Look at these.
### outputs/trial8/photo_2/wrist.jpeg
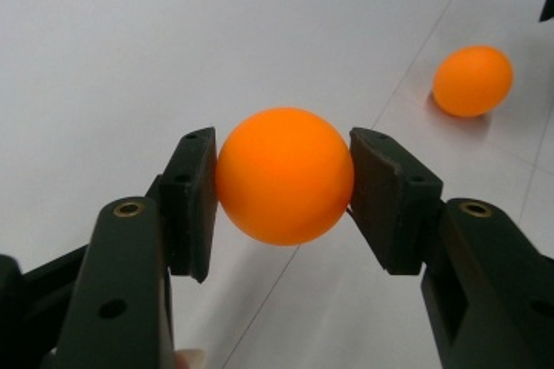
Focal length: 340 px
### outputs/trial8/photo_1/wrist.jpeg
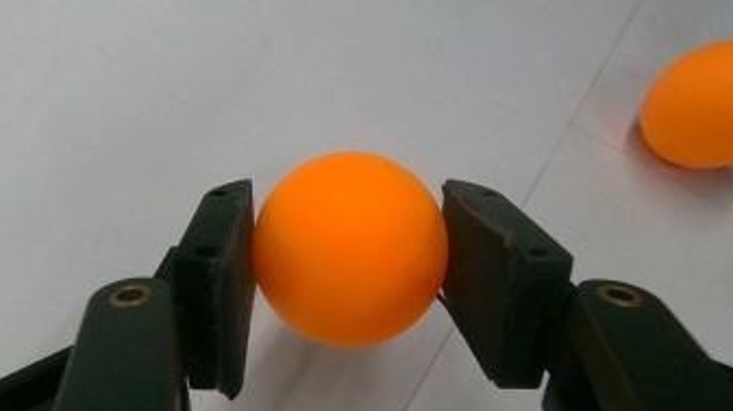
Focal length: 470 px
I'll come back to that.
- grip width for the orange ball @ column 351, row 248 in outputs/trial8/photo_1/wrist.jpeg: 4 cm.
